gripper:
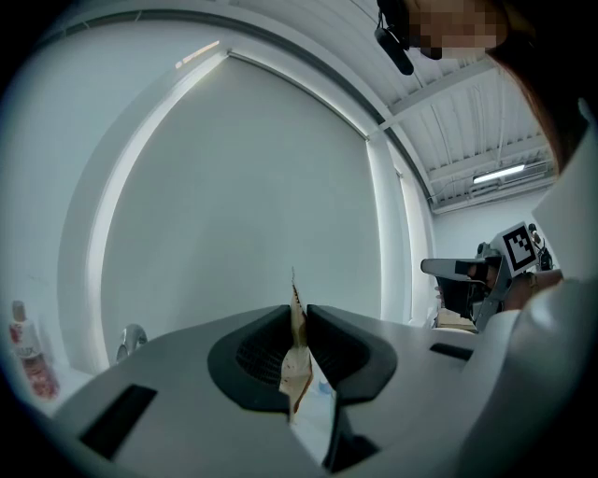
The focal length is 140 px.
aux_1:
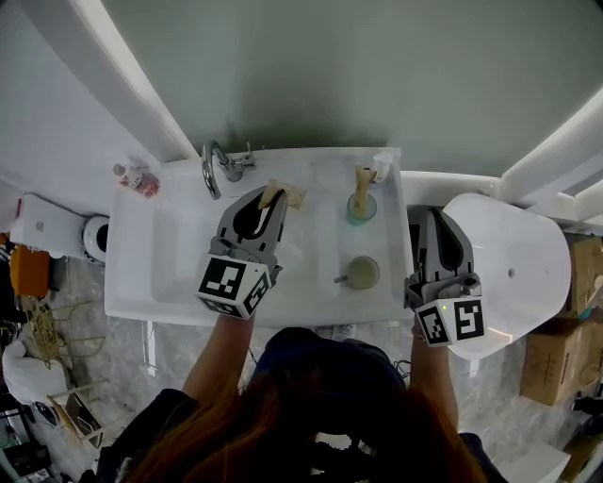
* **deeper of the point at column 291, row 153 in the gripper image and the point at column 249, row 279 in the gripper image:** The point at column 291, row 153 in the gripper image
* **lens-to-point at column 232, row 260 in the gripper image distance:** 47.1 centimeters
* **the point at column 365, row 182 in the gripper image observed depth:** 116.2 centimeters
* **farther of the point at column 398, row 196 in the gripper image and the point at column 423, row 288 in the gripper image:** The point at column 423, row 288 in the gripper image
